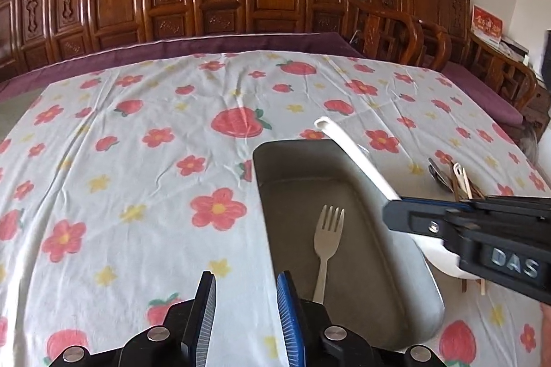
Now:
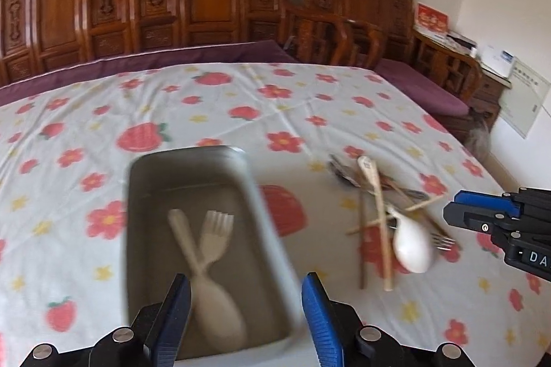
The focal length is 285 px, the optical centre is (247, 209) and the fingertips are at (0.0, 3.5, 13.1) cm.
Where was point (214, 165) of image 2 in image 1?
[333, 159]
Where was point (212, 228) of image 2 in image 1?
[328, 223]
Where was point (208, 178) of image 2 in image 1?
[323, 171]
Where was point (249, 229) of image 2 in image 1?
[367, 228]
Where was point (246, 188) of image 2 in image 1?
[364, 186]
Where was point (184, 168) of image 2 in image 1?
[304, 160]
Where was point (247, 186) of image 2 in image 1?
[364, 183]
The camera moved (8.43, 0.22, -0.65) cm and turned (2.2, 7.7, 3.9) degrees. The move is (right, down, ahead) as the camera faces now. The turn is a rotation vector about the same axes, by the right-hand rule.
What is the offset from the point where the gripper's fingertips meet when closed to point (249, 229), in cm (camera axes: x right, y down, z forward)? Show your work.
Match in image 1: (367, 228)
Lens distortion: too large to triangulate
Estimated depth ≈ 29.0 cm
Right of the camera = (x − centre x) × depth ÷ focal length = (249 − 247) × 29.0 ÷ 285 = 0.2 cm
Down from the camera = (y − centre y) × depth ÷ focal length = (229 − 209) × 29.0 ÷ 285 = 2.0 cm
From the fingertips = (right, down, depth) − fingertips = (0.2, 2.0, 29.0) − (0.0, 3.5, 13.1) = (0.2, -1.5, 15.9) cm
Would the fingertips close on that exact spot? no
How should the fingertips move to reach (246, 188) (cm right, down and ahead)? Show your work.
Match in image 1: (364, 186)
Lens distortion: too large to triangulate
Estimated depth ≈ 30.0 cm
Right of the camera = (x − centre x) × depth ÷ focal length = (246 − 247) × 30.0 ÷ 285 = -0.1 cm
Down from the camera = (y − centre y) × depth ÷ focal length = (188 − 209) × 30.0 ÷ 285 = -2.2 cm
From the fingertips = (right, down, depth) − fingertips = (-0.1, -2.2, 30.0) − (0.0, 3.5, 13.1) = (-0.1, -5.7, 16.9) cm
Would the fingertips close on that exact spot? no
